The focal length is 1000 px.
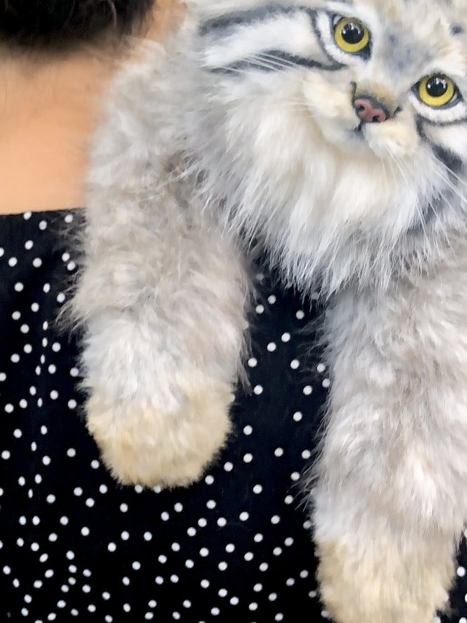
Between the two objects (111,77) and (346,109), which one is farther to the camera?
(111,77)

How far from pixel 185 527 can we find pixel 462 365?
307 millimetres

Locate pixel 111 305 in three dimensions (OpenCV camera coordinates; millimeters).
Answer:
(-115, -6, 951)

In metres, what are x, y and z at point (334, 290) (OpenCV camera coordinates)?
(0.10, -0.02, 0.96)

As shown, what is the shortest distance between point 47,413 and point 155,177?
0.83 feet

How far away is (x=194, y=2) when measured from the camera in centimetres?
99

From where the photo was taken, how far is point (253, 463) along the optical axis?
0.97m

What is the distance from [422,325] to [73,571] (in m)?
0.43

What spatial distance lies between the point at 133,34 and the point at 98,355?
0.35 metres

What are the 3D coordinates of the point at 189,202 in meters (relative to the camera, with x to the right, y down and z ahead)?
(-0.04, -0.11, 0.98)

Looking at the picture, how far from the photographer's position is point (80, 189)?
1.03 meters

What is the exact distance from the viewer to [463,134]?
0.93m

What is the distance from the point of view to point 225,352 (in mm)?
948

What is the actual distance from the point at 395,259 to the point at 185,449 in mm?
265

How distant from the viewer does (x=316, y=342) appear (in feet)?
3.19

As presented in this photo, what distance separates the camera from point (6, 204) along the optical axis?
3.34ft

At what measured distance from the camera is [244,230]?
3.19 ft

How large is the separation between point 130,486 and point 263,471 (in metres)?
0.13

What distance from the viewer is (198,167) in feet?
3.17
